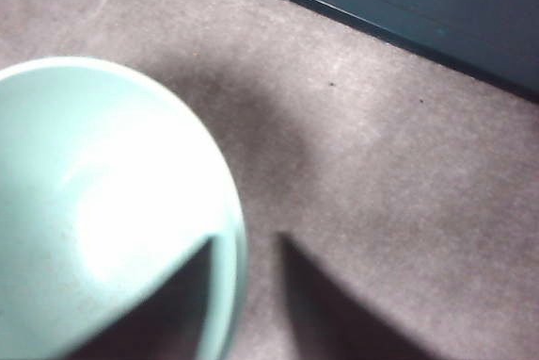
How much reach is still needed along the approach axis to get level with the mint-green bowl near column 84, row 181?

That'd be 5.4 cm.

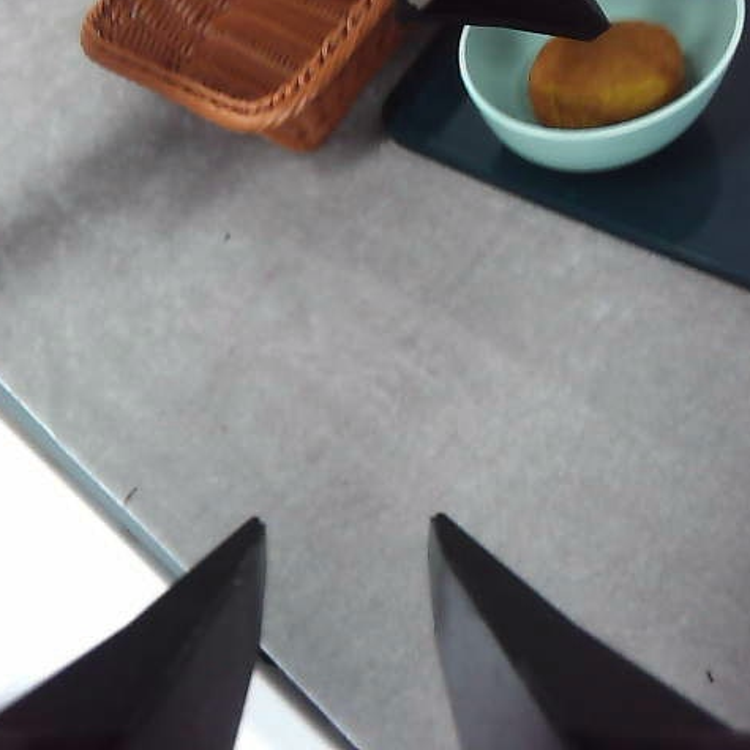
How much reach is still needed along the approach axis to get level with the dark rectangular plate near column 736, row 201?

That'd be 22.5 cm.

